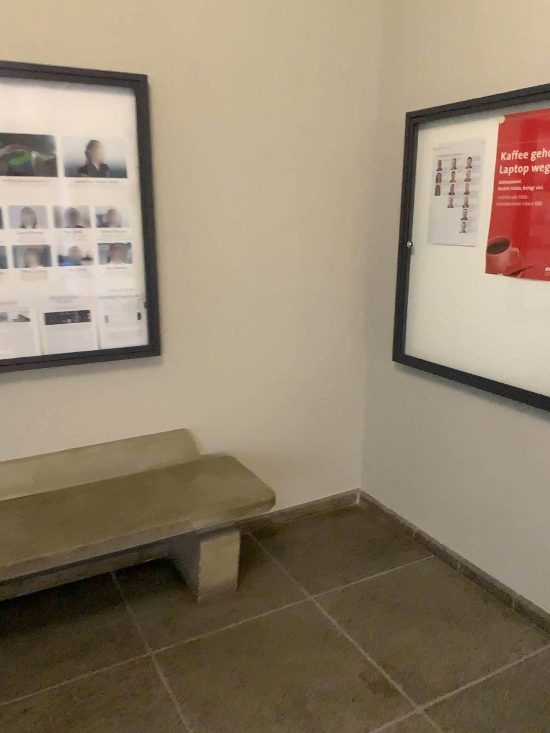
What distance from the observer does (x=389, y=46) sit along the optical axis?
9.43 ft

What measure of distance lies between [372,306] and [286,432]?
2.59ft

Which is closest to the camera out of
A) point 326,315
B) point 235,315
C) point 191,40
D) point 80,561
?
point 80,561

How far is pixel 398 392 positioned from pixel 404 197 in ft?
3.10

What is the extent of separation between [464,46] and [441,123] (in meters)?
0.30

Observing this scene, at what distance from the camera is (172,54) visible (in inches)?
97.1

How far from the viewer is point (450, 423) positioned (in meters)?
2.75

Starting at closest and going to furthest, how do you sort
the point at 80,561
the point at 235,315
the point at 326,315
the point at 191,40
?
the point at 80,561, the point at 191,40, the point at 235,315, the point at 326,315

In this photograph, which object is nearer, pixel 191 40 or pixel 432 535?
pixel 191 40

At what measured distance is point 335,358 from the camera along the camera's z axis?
317cm

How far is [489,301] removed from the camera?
96.9 inches

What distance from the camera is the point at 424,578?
267 cm

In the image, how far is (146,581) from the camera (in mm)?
2668

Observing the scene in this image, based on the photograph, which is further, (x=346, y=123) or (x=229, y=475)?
(x=346, y=123)

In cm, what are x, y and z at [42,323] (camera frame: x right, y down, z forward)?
(-93, -14, 245)

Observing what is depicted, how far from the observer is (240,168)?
2719 mm

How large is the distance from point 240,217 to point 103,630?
181cm

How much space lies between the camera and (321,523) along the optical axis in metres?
3.13

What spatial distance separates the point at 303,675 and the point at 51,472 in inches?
50.3

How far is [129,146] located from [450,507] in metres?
2.10

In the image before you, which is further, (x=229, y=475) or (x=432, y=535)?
(x=432, y=535)

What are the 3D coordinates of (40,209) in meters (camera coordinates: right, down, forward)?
(-0.90, -0.58, 2.36)

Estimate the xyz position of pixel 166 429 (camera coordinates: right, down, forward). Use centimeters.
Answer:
(-50, 33, 282)
